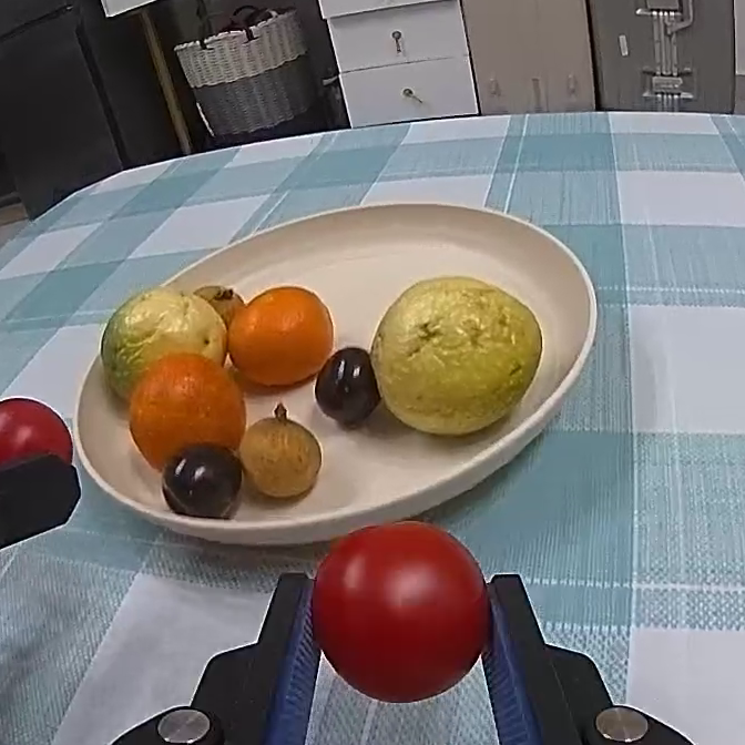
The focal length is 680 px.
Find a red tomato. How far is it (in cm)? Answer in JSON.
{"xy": [399, 598], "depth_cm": 10.4}
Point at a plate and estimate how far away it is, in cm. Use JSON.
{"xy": [356, 257], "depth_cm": 31.8}
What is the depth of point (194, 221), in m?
0.432
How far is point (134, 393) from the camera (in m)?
0.237
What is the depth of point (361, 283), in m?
0.302
